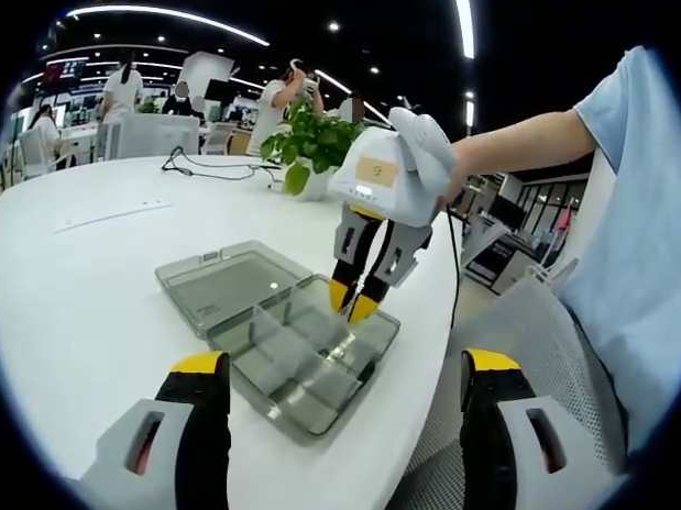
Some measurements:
<question>the camera and point x=346, y=84 less than 2 m apart?</question>
<answer>no</answer>
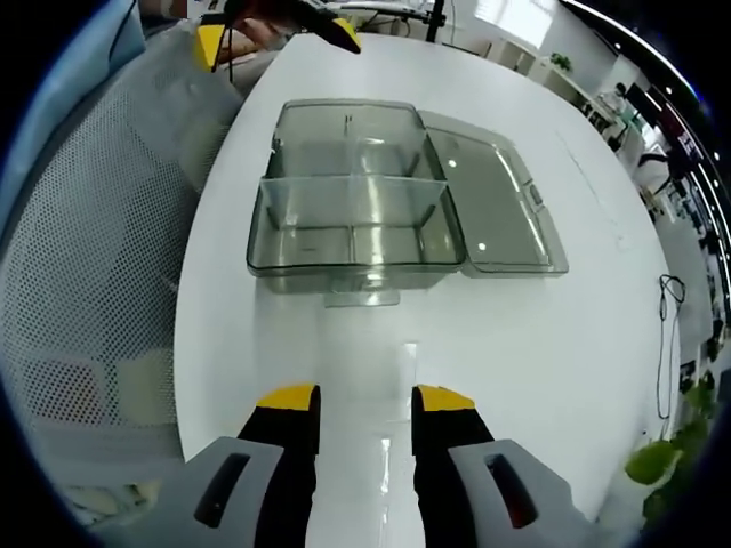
<question>the camera and point x=391, y=222 less than 0.4 m apart?</question>
<answer>yes</answer>
